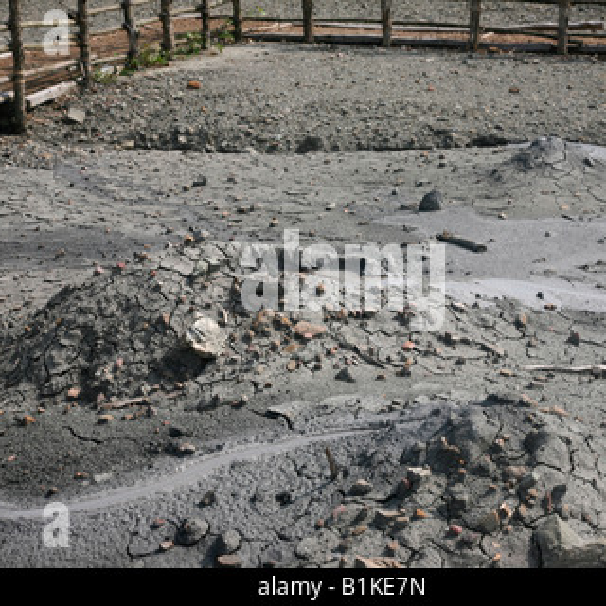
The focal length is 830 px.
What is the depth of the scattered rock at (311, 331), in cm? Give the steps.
Endpoints: (291, 328), (326, 332)
Actual span ≈ 18.8 cm
Span in the image = √((326 − 291)² + (332 − 328)²) = 35 px
Distance = focal length × actual span ÷ span in the image = 830 × 18.8 ÷ 35 = 445.8 cm
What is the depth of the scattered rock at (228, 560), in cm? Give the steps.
Endpoints: (215, 560), (242, 560)
Actual span ≈ 9.8 cm
Span in the image = 242 − 215 = 27 px
Distance = focal length × actual span ÷ span in the image = 830 × 9.8 ÷ 27 = 301.3 cm
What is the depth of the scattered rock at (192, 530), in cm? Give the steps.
Endpoints: (176, 531), (209, 531)
Actual span ≈ 12.6 cm
Span in the image = 209 − 176 = 33 px
Distance = focal length × actual span ÷ span in the image = 830 × 12.6 ÷ 33 = 316.9 cm
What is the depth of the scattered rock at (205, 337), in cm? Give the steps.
Endpoints: (190, 323), (223, 352)
Actual span ≈ 22.6 cm
Span in the image = √((223 − 190)² + (352 − 323)²) = 44 px
Distance = focal length × actual span ÷ span in the image = 830 × 22.6 ÷ 44 = 426.3 cm
